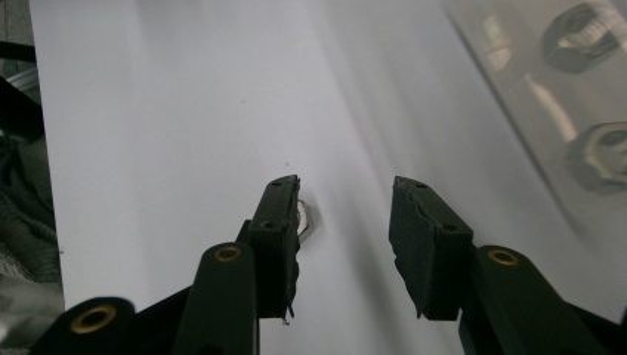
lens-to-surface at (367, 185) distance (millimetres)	151
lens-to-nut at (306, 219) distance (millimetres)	151
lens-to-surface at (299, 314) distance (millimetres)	141
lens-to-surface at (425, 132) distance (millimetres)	153
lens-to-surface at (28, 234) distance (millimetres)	273
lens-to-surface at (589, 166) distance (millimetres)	135
